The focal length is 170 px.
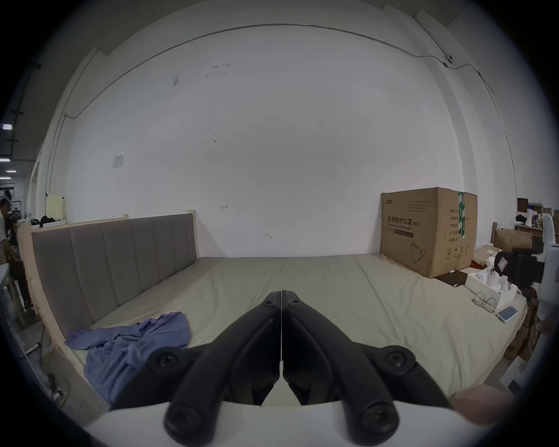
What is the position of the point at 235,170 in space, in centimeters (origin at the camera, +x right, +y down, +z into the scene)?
(-33.2, -41.0, 118.7)

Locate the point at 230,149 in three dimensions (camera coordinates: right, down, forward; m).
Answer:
(-0.384, -0.587, 1.171)

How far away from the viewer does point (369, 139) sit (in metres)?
1.127

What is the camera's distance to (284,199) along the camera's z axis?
120.2 centimetres

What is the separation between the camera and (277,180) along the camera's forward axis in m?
1.188

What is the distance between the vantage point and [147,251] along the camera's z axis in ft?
2.153

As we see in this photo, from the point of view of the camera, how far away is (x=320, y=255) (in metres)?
1.234

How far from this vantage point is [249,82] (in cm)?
110.2

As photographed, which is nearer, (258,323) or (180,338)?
(258,323)

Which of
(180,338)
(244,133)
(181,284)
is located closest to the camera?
(180,338)

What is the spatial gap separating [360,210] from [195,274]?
1.245 meters

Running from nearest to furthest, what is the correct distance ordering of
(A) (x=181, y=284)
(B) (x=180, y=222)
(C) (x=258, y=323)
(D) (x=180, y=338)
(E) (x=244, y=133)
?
(C) (x=258, y=323)
(D) (x=180, y=338)
(A) (x=181, y=284)
(B) (x=180, y=222)
(E) (x=244, y=133)

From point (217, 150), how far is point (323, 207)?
93.9 centimetres

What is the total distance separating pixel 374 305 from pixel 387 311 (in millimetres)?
61

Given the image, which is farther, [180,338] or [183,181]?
[183,181]

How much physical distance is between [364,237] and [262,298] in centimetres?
97.3

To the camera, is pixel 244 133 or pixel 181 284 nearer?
pixel 181 284

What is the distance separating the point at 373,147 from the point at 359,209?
540mm

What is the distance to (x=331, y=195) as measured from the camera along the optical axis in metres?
1.191

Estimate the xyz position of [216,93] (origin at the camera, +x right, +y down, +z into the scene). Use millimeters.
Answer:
(-571, -1185, 1116)

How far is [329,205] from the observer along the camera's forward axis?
120.0cm

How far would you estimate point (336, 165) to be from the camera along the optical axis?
1.165 m

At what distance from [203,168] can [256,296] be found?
106.0cm
